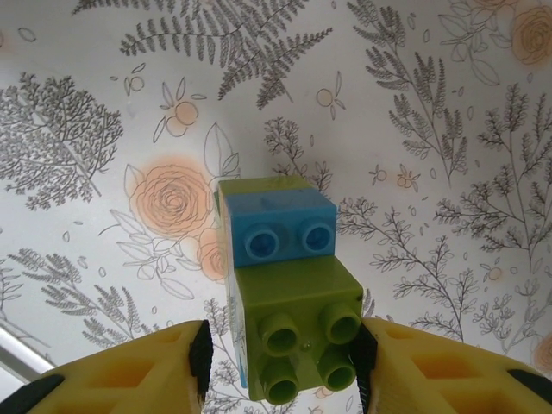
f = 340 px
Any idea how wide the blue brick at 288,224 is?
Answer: Approx. 3.1 cm.
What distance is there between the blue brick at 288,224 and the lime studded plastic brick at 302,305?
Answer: Approx. 2.3 cm.
